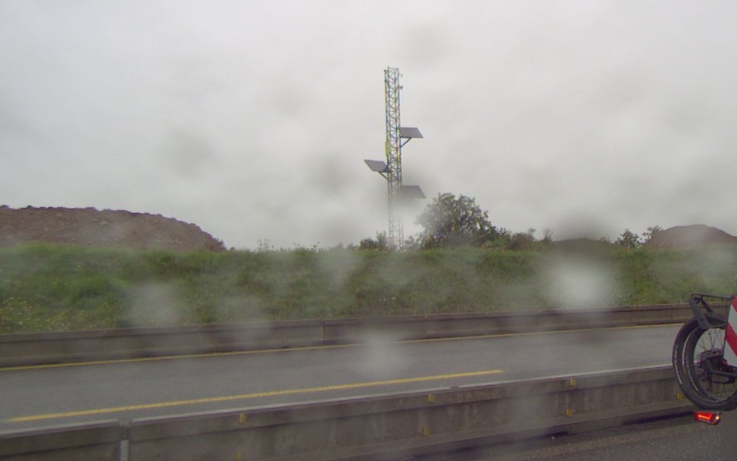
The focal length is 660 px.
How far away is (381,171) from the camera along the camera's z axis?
35797 millimetres

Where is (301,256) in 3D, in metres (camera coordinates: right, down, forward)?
(-2.16, 0.83, 22.04)

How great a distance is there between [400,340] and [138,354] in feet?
15.4

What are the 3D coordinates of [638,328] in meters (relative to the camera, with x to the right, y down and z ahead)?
(1.93, 0.67, 4.49)

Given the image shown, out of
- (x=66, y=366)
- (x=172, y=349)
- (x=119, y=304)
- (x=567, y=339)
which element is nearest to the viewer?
(x=567, y=339)

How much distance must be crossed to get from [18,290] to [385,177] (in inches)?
855

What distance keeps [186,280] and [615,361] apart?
16392mm

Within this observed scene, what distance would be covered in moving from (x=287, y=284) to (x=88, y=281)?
5.32 meters

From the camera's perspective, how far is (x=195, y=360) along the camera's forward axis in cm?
1044

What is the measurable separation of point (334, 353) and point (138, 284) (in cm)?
978

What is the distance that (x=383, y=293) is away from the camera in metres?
20.5

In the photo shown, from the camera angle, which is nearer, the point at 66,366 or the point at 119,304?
the point at 66,366

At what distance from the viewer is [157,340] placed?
11409 millimetres

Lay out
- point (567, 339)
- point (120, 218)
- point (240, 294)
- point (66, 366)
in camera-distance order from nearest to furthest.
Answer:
point (567, 339), point (66, 366), point (240, 294), point (120, 218)

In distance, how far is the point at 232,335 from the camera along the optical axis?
1195 centimetres

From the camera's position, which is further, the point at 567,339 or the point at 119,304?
the point at 119,304

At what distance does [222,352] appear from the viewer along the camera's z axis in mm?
11552

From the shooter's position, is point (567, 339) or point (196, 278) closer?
point (567, 339)

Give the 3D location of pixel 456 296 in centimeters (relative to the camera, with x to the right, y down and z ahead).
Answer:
(292, 210, 2147)

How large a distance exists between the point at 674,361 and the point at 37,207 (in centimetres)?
3153

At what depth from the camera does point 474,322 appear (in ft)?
46.4

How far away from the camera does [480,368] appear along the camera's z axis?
9281 mm

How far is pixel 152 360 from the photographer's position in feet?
36.8
